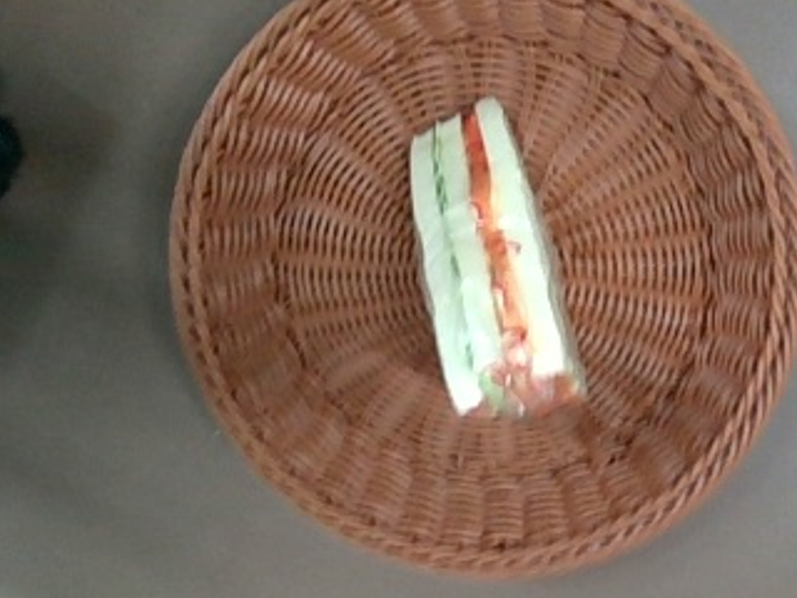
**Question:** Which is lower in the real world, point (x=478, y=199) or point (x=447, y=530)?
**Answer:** Point (x=447, y=530).

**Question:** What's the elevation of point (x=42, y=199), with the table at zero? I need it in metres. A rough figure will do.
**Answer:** About 0.00 m.

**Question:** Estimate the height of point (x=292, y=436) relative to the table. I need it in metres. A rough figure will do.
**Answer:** About 0.04 m.

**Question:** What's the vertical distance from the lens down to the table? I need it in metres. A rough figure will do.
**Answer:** About 0.50 m.

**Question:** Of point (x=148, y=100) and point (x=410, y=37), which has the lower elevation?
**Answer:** Point (x=148, y=100).

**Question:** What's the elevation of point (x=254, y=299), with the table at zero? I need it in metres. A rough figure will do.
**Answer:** About 0.03 m.

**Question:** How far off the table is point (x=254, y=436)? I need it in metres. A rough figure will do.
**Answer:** About 0.06 m.

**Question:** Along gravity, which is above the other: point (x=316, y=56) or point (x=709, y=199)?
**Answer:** Point (x=316, y=56).

